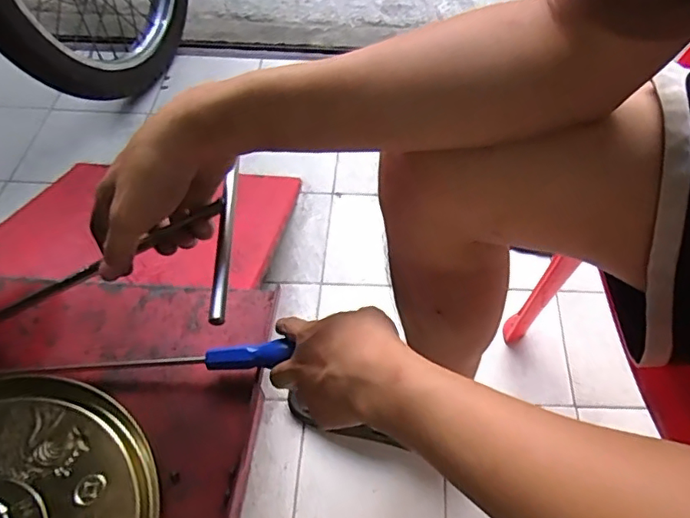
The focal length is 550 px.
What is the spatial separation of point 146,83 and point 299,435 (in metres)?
0.82

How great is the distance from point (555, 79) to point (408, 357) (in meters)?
0.19

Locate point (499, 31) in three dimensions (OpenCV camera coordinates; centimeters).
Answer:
(9.4, -13.7, 31.7)

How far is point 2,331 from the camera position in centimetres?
53.5

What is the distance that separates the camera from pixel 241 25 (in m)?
1.45

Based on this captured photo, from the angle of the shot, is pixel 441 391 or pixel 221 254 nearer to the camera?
pixel 441 391

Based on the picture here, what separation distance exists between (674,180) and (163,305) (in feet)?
1.48

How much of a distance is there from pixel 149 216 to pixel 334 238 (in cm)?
60.5

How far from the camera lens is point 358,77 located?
32.8 centimetres

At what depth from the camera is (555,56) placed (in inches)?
12.12

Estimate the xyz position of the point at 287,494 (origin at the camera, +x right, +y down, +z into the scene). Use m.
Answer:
(-0.071, 0.313, 0.749)

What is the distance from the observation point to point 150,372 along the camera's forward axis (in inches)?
19.79

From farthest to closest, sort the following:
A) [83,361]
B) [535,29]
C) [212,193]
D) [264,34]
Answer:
1. [264,34]
2. [83,361]
3. [212,193]
4. [535,29]

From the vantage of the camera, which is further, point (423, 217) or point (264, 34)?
point (264, 34)

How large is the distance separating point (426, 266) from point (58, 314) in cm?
34.3

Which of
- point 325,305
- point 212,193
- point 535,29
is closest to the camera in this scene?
point 535,29

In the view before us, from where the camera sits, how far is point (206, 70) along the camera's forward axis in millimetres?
1283

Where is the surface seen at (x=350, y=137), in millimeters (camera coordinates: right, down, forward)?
(5, -77, 346)

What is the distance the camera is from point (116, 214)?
1.172 feet

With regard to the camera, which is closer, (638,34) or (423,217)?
(638,34)

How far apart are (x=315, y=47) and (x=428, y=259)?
3.296ft

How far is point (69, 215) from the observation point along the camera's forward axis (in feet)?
2.96

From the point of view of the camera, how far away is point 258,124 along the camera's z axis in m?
0.35
